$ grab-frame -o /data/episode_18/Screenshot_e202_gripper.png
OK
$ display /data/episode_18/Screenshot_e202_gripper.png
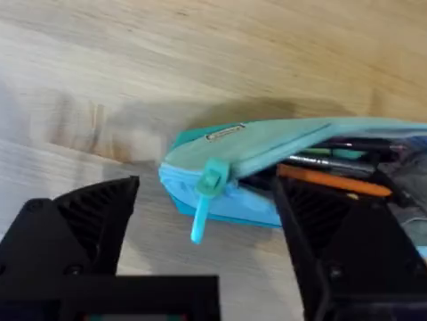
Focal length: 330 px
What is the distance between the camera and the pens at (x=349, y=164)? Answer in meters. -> 0.289 m
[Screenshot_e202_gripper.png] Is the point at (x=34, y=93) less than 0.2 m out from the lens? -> no
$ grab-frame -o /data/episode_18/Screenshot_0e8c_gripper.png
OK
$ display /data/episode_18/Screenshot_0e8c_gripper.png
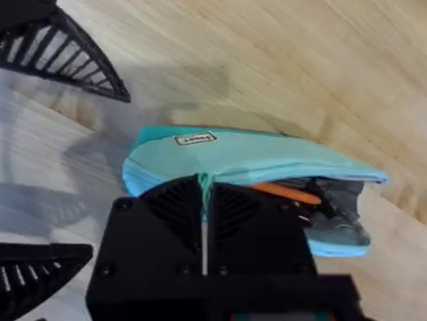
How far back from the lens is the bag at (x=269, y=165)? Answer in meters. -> 0.236 m
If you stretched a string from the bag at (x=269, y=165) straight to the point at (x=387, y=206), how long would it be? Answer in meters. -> 0.251 m
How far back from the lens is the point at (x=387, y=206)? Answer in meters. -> 0.410 m
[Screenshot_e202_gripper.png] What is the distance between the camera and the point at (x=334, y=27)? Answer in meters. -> 0.315 m
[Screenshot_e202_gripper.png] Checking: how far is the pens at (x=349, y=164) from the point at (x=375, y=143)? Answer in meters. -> 0.028 m
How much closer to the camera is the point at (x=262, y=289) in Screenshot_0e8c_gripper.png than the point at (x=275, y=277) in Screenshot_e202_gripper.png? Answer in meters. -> 0.223 m
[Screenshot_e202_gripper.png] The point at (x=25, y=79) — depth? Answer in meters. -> 0.281 m
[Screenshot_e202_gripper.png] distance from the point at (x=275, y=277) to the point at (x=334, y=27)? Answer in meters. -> 0.249 m
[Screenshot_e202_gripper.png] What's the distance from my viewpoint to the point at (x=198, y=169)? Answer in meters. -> 0.222 m
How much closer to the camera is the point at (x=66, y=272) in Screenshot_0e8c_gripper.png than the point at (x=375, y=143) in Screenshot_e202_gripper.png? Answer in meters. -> 0.103 m
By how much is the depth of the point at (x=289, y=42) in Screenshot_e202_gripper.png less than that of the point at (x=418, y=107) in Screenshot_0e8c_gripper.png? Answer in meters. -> 0.089 m
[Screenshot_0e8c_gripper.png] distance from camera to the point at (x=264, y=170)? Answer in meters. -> 0.235 m
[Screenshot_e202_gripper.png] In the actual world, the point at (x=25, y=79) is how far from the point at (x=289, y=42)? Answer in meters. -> 0.244 m
